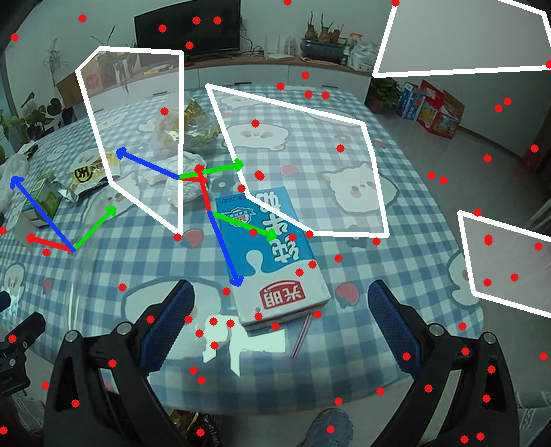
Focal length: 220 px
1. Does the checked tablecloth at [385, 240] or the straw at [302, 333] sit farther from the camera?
The checked tablecloth
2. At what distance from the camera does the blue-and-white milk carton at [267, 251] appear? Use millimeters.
~161 millimetres
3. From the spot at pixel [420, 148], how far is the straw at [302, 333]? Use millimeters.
~1639 millimetres
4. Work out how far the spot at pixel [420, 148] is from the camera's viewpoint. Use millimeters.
~1271 millimetres
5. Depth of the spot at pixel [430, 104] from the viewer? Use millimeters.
~1321 millimetres
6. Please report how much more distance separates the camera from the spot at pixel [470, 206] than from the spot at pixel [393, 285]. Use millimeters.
~773 millimetres
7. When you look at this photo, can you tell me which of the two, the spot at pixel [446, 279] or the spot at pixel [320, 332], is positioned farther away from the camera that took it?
The spot at pixel [446, 279]
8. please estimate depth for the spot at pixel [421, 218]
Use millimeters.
~242 millimetres
